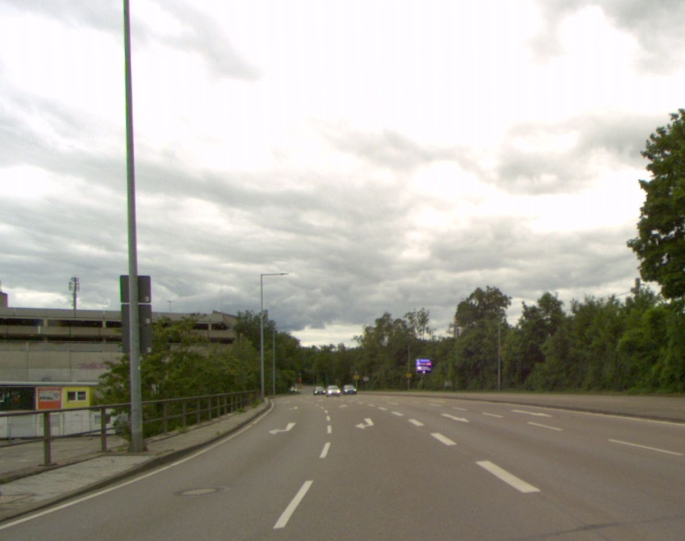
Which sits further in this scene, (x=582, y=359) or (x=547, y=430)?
(x=582, y=359)

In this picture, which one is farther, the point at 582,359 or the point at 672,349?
the point at 582,359

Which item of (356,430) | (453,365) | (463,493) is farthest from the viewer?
(453,365)

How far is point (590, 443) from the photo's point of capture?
11.8 m

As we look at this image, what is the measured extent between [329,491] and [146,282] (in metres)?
7.10

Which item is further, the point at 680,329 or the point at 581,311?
the point at 581,311

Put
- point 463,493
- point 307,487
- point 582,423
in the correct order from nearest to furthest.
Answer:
point 463,493 < point 307,487 < point 582,423

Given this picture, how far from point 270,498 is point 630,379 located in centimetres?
3315

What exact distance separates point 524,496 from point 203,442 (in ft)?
39.8

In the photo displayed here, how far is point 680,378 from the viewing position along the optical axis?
29.6 meters

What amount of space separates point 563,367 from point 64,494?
1617 inches

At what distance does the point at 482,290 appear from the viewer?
232 feet

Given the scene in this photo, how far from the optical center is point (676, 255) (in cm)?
2795

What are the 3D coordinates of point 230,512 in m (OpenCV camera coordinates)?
(-1.45, 3.24, 7.83)

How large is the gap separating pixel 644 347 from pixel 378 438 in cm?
2545

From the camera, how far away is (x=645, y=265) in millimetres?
27443

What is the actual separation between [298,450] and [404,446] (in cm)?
275

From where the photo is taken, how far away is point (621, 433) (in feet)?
43.8

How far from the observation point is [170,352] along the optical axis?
104ft

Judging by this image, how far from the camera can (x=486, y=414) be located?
903 inches

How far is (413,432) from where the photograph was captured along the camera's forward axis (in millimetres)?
17199

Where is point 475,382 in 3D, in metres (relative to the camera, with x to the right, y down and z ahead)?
(16.07, 13.24, 66.83)

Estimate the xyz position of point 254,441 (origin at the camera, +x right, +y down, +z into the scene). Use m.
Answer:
(-2.53, 5.17, 17.87)
